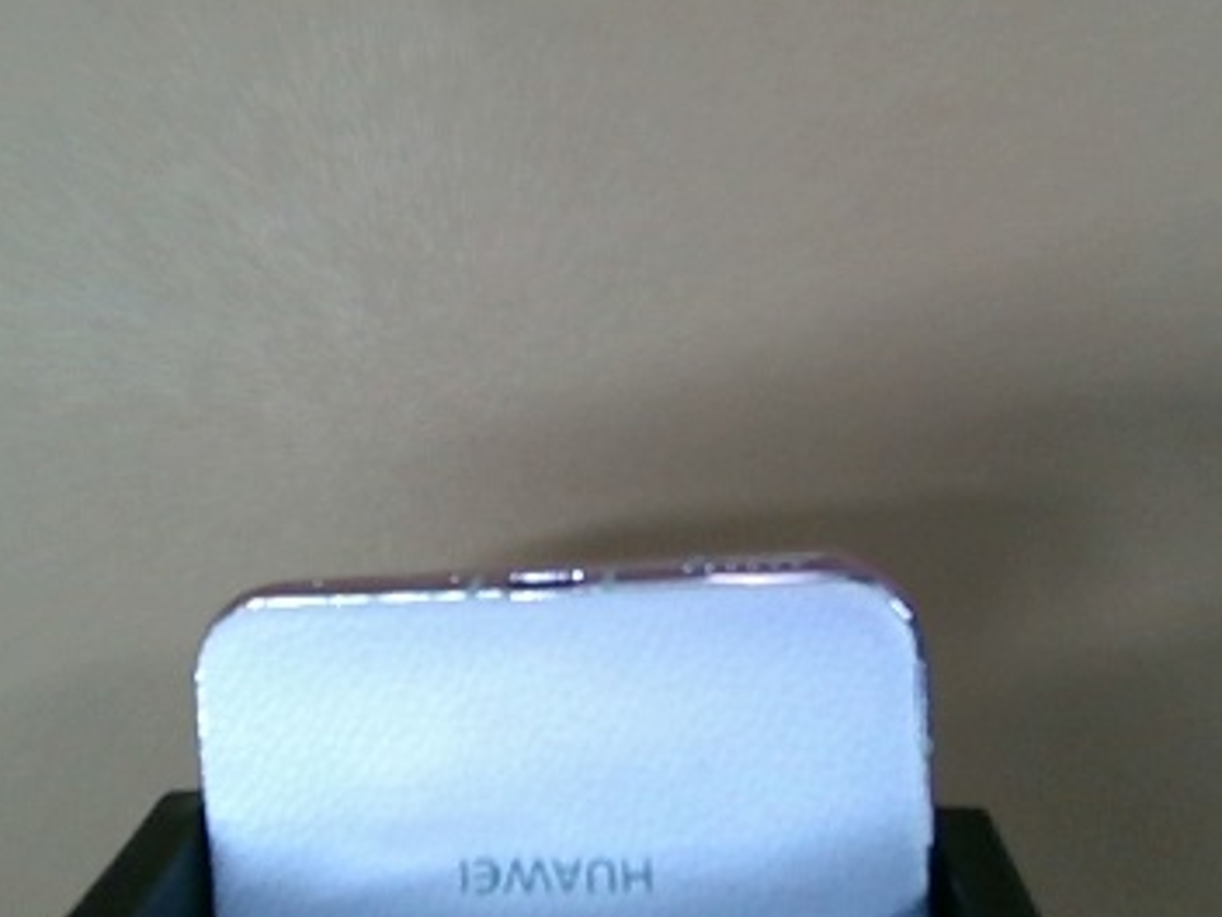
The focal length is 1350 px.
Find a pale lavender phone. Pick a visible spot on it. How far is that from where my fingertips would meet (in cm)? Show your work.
Where the fingertips would meet: pixel (590, 852), depth ≈ 16.4 cm
Pale lavender phone: pixel (574, 842), depth ≈ 14.0 cm
Ahead = object depth - fingertip depth = 14.0 - 16.4 = -2.4 cm
Right of the fingertips ≈ 0.0 cm
Down from the fingertips ≈ -1.0 cm
Total distance = sqrt(ahead^2 + right^2 + down^2) = sqrt((-2.4)^2 + 0.0^2 + (-1.0)^2) = 2.6 cm
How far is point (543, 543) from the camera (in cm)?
21.6
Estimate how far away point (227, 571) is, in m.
0.217
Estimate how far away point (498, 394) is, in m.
0.216
